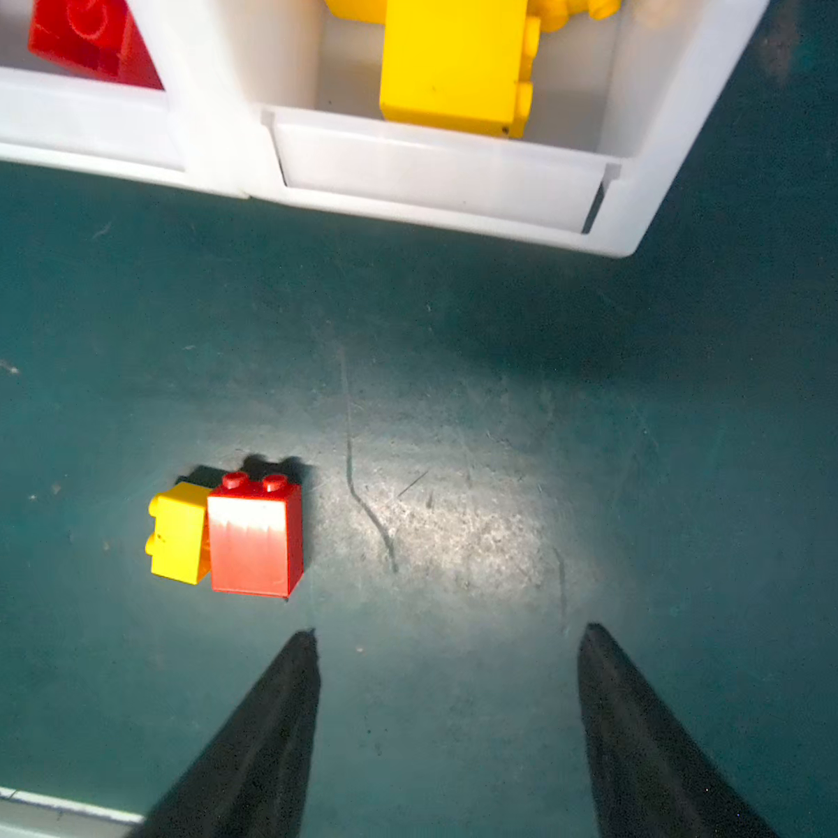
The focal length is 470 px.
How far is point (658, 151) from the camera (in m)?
0.112
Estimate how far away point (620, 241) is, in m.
0.135
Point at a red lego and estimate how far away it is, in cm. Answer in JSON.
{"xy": [255, 536], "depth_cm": 18.1}
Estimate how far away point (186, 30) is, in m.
0.106
